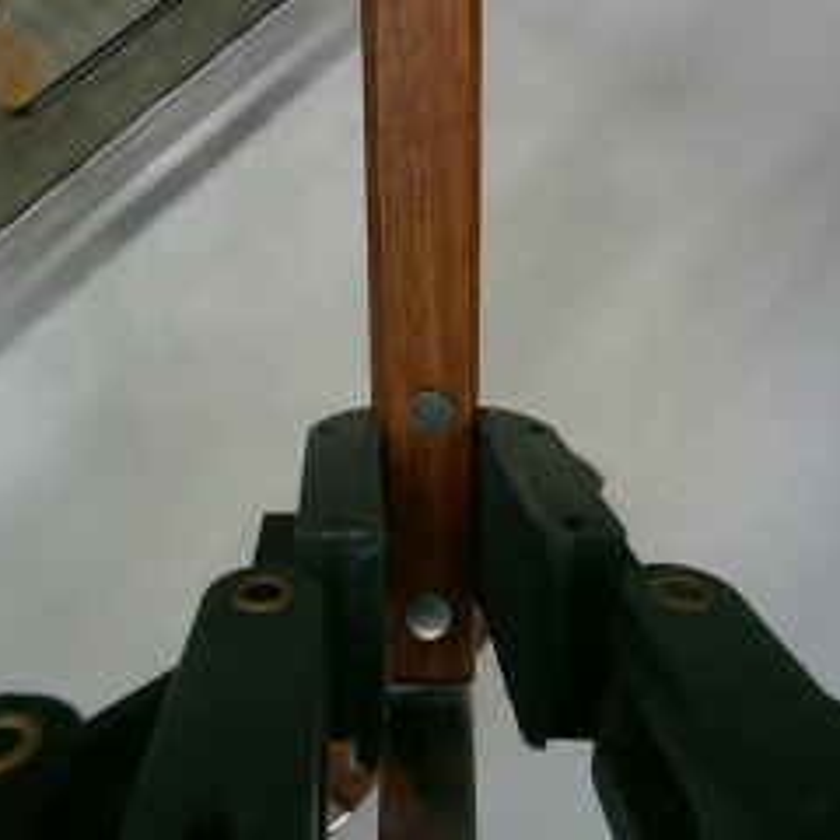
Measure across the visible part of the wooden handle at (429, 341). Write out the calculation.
Actual span ≈ 1.3 cm
Opposite edges: (372, 341), (477, 341)
Span in pixels = 477 − 372 = 105 px
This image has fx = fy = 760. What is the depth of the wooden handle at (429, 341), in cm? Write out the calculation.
Depth = focal length × actual span ÷ span in pixels = 760 × 1.3 ÷ 105 = 9.4 cm
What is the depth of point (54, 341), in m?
0.189
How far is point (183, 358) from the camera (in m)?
0.193
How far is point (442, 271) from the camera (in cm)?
9.0
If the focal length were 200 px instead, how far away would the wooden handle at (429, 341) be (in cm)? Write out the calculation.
Depth = focal length × actual span ÷ span in pixels = 200 × 1.3 ÷ 105 = 2.5 cm
